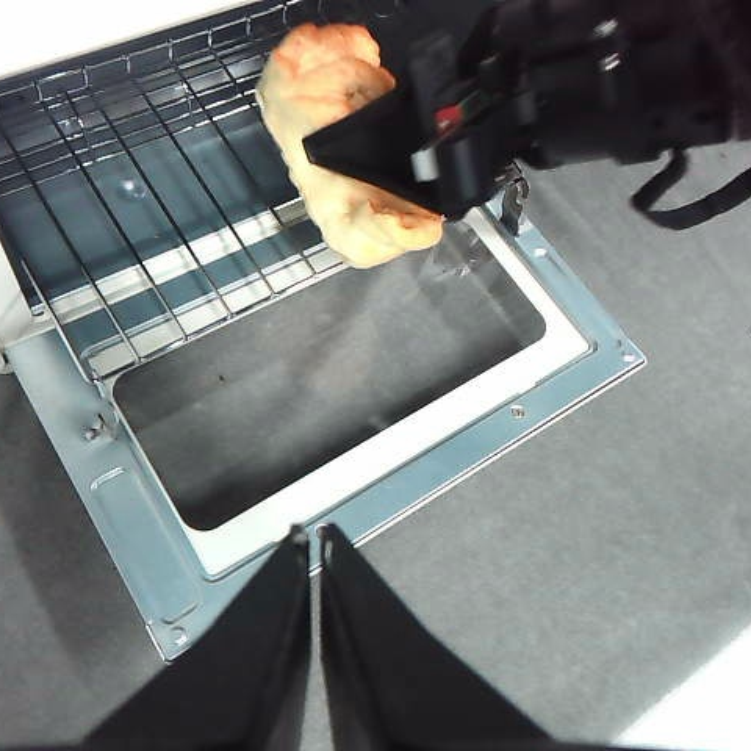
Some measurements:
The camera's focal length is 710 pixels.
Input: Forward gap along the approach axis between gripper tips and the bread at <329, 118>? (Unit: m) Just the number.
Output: 0.219
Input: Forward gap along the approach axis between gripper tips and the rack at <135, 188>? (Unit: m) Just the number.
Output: 0.297
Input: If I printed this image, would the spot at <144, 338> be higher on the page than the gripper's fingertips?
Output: yes
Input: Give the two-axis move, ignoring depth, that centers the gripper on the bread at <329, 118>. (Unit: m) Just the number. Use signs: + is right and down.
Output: [0.006, -0.069]
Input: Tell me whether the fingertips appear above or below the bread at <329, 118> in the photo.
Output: below
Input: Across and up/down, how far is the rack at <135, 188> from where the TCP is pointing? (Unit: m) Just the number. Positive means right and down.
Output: [-0.102, -0.031]
